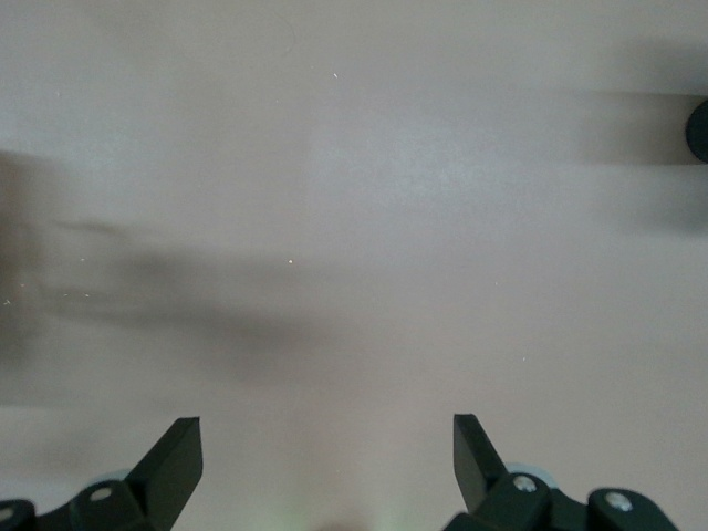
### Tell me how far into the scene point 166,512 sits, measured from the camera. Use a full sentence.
Point 166,512 appears at a camera distance of 12.5 cm.

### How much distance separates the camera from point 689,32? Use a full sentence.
The distance from the camera to point 689,32 is 59.7 cm.

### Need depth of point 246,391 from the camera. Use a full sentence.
In this image, the depth of point 246,391 is roughly 67.4 cm.

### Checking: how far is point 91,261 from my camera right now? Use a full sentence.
The distance from the camera to point 91,261 is 64.3 cm.

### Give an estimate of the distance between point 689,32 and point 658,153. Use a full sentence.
distance from point 689,32 to point 658,153 is roughly 16.5 cm

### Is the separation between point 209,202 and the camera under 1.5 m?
Yes

